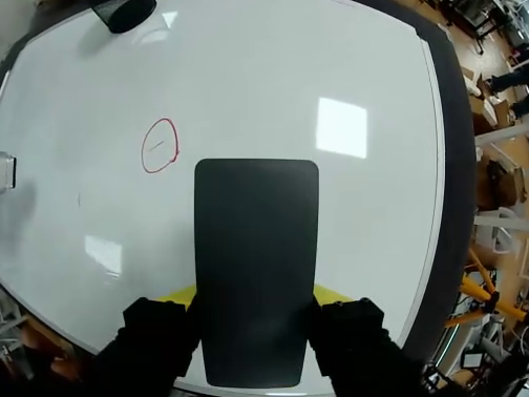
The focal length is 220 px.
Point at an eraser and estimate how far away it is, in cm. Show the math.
Pixel: (255, 255)
Edges: (196, 273), (314, 273)
Size in the image = 314 - 196 = 118 px
Actual size ≈ 4.9 cm
Depth = focal length * actual size / size in the image = 220 * 4.9 / 118 = 9.1 cm
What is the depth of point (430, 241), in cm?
20.6
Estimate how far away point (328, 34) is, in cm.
20.1
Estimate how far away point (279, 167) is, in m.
0.085
